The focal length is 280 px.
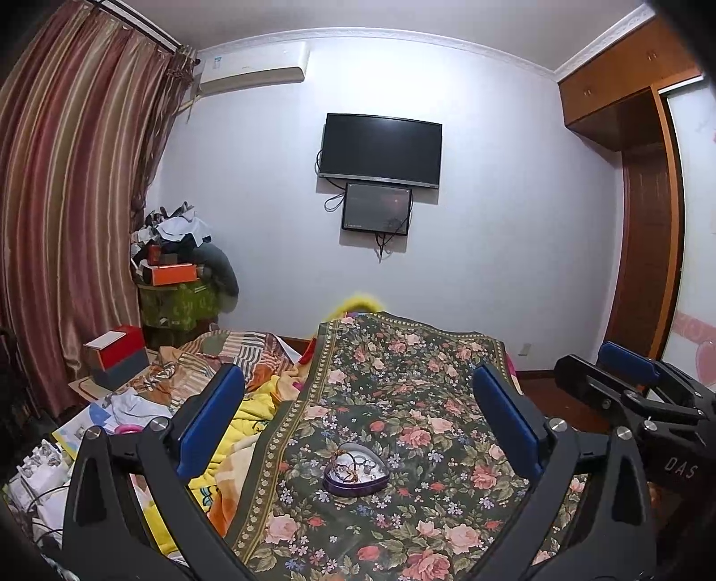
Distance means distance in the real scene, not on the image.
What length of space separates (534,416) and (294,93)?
2.064 metres

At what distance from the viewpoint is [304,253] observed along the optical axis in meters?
1.720

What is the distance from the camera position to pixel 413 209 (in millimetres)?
1634

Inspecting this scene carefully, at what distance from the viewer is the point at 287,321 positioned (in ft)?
5.965

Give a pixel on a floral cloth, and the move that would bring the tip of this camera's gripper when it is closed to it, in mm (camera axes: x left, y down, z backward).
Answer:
(403, 402), offset (-100, 226, -450)

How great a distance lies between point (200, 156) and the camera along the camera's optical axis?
1.611m

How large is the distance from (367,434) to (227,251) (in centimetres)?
164.9

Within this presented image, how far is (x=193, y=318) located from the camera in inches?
56.61

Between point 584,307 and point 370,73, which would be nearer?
point 370,73

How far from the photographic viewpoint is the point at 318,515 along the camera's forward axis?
0.284 m

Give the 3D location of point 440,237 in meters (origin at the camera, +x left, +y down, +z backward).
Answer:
(-0.510, -0.321, -1.658)

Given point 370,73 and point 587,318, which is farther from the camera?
point 587,318

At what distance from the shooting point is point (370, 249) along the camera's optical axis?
1.698 meters

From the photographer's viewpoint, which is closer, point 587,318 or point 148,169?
point 148,169

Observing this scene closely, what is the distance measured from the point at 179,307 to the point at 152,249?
0.405 meters

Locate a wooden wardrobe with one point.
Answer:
(636, 179)

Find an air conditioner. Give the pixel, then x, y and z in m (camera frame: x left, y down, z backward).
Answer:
[255,67], at (0.718, -1.529, -1.347)

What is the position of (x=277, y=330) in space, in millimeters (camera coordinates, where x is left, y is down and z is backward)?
(569, 291, -1837)

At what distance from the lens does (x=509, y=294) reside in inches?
67.16

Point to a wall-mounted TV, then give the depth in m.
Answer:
(381, 150), 1.510 m

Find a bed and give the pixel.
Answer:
(269,402)

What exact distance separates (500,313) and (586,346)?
1.048 meters
